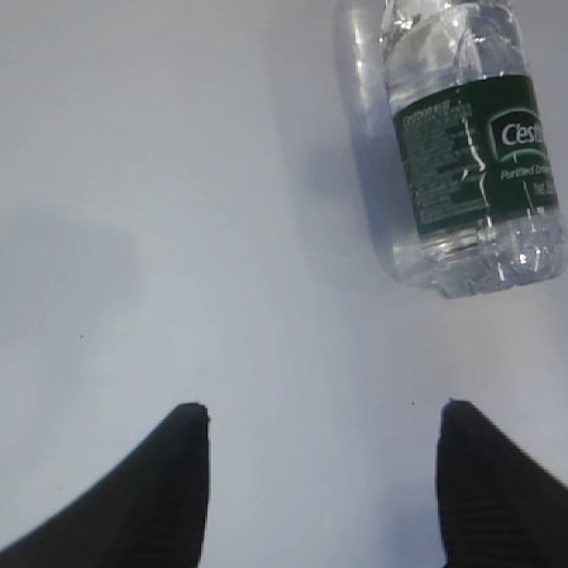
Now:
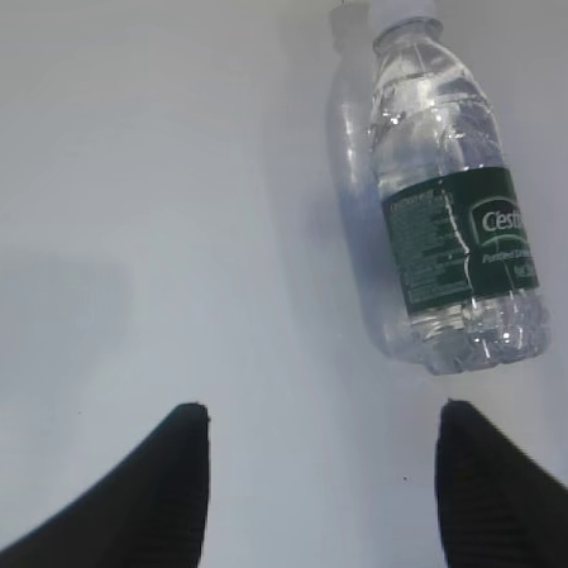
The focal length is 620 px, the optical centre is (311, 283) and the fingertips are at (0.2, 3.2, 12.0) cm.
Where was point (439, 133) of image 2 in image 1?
[457, 39]
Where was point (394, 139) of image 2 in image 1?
[407, 47]
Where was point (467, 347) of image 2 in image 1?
[481, 269]
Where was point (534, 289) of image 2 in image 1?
[553, 207]
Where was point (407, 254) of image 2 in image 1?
[420, 172]
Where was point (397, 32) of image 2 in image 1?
out of view
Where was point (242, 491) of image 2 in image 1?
[248, 417]
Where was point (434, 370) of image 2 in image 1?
[446, 293]
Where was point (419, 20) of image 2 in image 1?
out of view
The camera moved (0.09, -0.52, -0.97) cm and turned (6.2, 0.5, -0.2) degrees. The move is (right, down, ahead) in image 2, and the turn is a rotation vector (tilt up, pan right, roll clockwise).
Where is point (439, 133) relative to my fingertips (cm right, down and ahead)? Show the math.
Match in image 1: (457, 39)
Lens distortion: small, but the parallax is too slight for a reliable depth
Estimated depth ≈ 26.7 cm
Right of the camera = (x - centre x) × depth / focal length = (439 - 311) × 26.7 / 620 = 5.5 cm
Down from the camera = (y - centre y) × depth / focal length = (133 - 283) × 26.7 / 620 = -6.5 cm
From the fingertips = (right, down, depth) - fingertips = (5.5, -6.5, 26.7) - (0.2, 3.2, 12.0) = (5.3, -9.7, 14.7) cm
Between the fingers? no
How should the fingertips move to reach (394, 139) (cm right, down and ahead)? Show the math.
Match in image 1: (407, 47)
Lens distortion: small
Corrected for the turn = (407, 47) rotated by (-6.2, -0.5, 0.2) degrees = (399, 122)
Disparity in y = 122 - 139 = -17 px
Pixels from centre = 122 - 283 = -161 px
Depth = (focal length × move down - pixels from centre × move ahead) / disparity = (620 × (-0.52) - (-161) × (-0.97)) / (-17) = (-322.4 - 156.17) / (-17) = -478.57 / (-17) = 28.2 cm
Right of the camera = (x - centre x) × depth / focal length = (394 - 311) × 28.2 / 620 = 3.8 cm
Down from the camera = (y - centre y) × depth / focal length = (139 - 283) × 28.2 / 620 = -6.5 cm
From the fingertips = (right, down, depth) - fingertips = (3.8, -6.5, 28.2) - (0.2, 3.2, 12.0) = (3.6, -9.7, 16.2) cm
Between the fingers? no
